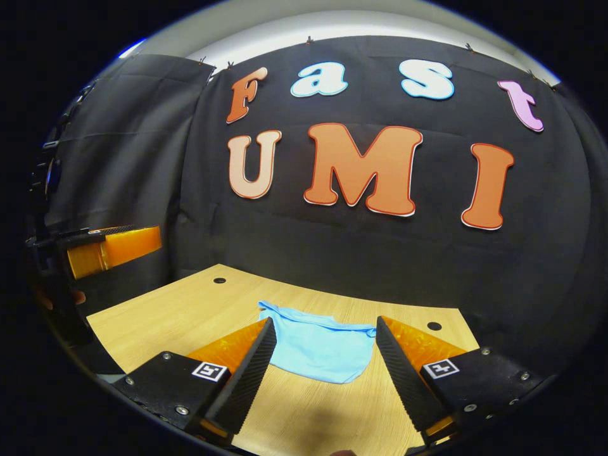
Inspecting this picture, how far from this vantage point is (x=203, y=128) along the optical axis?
2.578ft

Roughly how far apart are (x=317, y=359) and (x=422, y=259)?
44.3 centimetres

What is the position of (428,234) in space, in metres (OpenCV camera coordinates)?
(0.364, 0.020, 0.517)

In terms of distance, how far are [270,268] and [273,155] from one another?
1.638ft

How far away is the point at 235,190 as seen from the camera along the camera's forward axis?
2.646ft

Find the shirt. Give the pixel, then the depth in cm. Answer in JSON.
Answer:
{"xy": [320, 348], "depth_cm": 38.9}

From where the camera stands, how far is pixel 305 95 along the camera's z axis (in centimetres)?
61.6

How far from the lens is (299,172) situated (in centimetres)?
66.4

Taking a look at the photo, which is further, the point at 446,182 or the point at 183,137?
the point at 183,137

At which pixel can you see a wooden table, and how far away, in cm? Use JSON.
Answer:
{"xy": [168, 316], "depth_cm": 43.6}

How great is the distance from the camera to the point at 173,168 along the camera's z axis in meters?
0.74

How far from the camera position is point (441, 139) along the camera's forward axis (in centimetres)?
44.6

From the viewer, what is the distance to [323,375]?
300 millimetres

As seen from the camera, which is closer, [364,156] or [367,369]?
[367,369]

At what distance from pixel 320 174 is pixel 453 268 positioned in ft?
1.79

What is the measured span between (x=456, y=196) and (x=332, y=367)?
59.1 cm

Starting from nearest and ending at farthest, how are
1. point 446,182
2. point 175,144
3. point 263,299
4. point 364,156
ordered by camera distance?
point 446,182
point 364,156
point 263,299
point 175,144

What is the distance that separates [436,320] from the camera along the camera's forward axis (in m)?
0.48

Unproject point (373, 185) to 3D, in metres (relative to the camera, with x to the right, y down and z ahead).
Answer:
(0.205, -0.143, 0.563)
